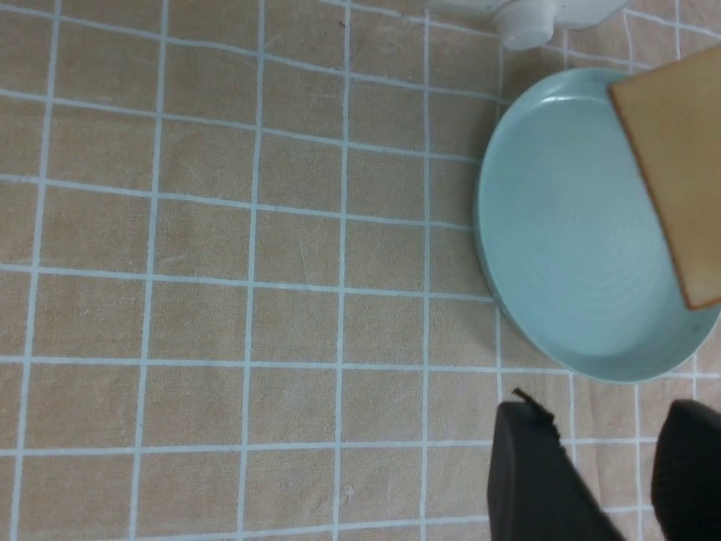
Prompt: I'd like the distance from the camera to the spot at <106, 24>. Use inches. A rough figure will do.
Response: That's 13 in.

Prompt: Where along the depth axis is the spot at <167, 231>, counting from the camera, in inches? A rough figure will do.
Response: 13 in.

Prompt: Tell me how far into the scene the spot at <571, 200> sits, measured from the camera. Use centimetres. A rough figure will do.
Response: That's 43 cm.

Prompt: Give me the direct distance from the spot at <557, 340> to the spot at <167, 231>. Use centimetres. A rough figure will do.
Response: Looks like 24 cm.

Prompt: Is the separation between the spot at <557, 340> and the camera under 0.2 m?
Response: no

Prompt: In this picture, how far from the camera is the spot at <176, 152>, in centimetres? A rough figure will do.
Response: It's about 33 cm away.

